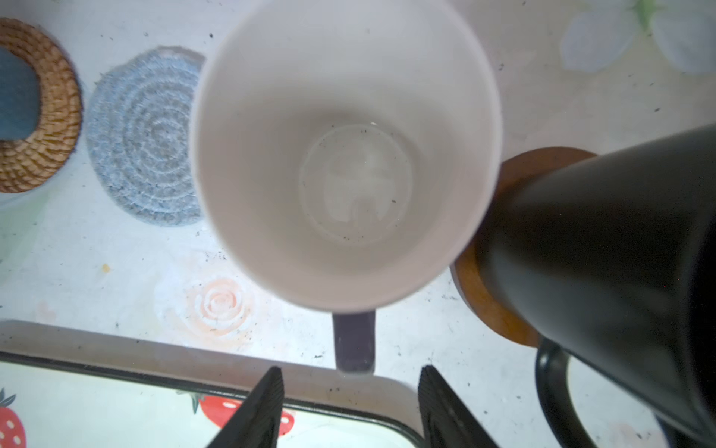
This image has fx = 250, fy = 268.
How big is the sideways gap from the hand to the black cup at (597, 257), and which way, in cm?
Right: 7.0 centimetres
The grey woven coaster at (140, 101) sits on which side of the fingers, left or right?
Left
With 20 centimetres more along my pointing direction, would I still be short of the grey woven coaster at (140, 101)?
No
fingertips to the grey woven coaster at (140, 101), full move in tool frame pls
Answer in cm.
Left: 13.5 centimetres / up: 8.8 centimetres / forward: 12.3 centimetres
